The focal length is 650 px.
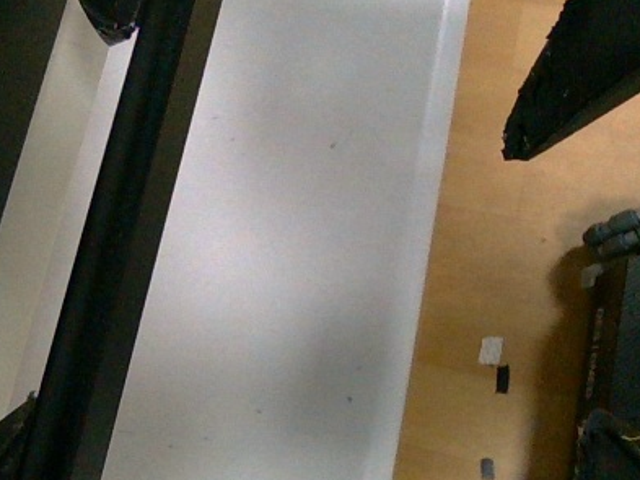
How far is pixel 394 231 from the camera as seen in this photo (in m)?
0.251

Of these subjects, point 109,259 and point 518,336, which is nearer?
point 109,259

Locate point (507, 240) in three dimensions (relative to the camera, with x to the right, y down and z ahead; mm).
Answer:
(275, 1, 1000)

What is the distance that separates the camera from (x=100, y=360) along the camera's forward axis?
0.083 metres

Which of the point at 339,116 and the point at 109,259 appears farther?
the point at 339,116

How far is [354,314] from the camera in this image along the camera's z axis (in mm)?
244

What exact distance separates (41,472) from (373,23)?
235 mm

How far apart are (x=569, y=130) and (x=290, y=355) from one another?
14.9 centimetres

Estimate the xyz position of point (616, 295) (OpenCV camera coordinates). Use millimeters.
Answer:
(370, 71, 856)

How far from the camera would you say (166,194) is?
94 mm

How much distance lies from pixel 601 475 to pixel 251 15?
0.233 meters

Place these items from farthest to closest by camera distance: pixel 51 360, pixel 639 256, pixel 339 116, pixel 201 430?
pixel 639 256, pixel 339 116, pixel 201 430, pixel 51 360

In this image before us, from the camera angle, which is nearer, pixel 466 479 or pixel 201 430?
pixel 201 430

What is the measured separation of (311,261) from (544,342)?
0.793 m

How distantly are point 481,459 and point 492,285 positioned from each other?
9.83 inches

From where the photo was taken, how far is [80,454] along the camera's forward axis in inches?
3.20

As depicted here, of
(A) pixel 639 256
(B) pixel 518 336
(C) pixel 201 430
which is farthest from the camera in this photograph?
(B) pixel 518 336

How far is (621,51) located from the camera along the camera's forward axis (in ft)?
0.347

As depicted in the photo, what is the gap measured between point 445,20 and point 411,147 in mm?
57

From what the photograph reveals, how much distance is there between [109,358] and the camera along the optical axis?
85 millimetres

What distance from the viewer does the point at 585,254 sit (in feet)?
3.241

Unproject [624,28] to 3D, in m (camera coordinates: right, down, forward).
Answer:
(0.046, -0.032, 0.105)

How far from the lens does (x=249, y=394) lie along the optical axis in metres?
0.240
